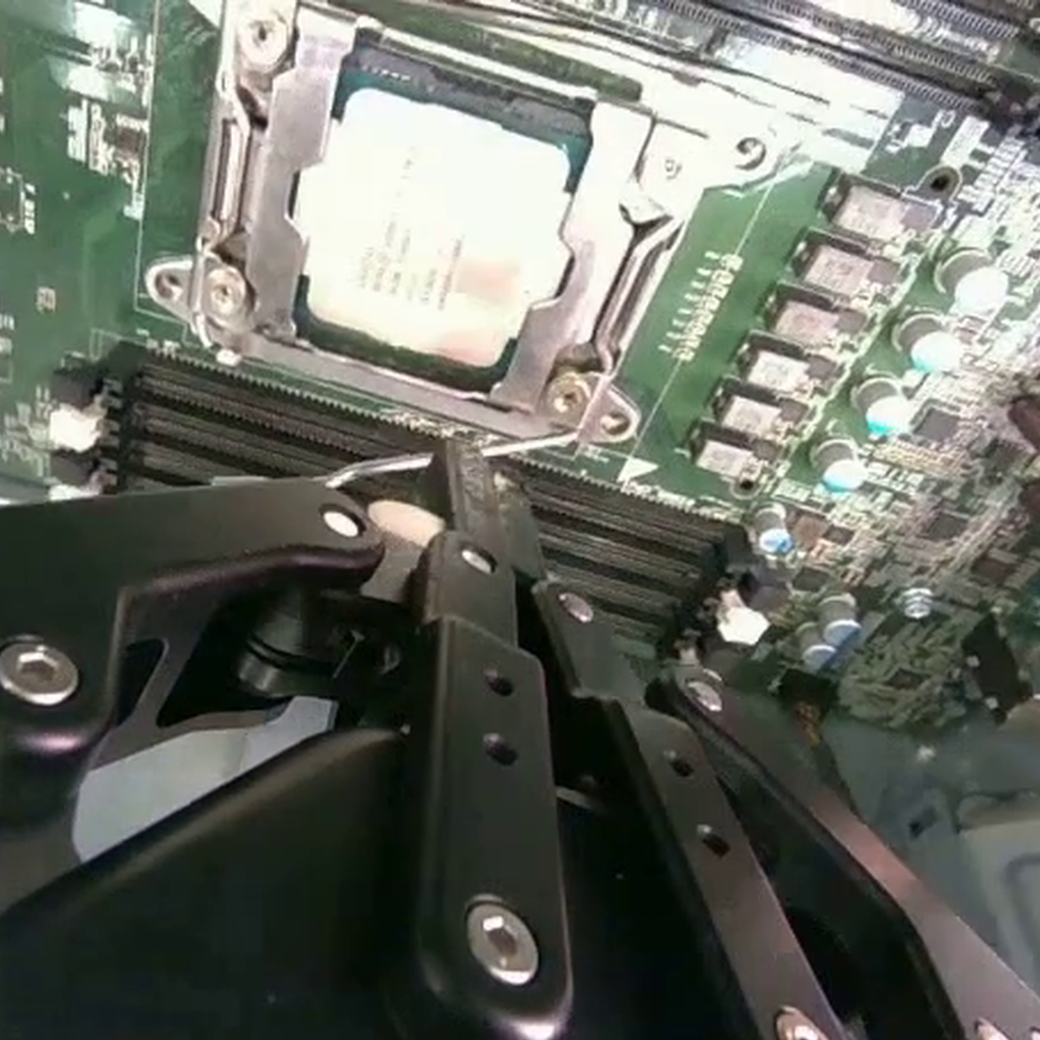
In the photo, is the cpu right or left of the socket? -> right
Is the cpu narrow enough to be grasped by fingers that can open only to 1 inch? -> no
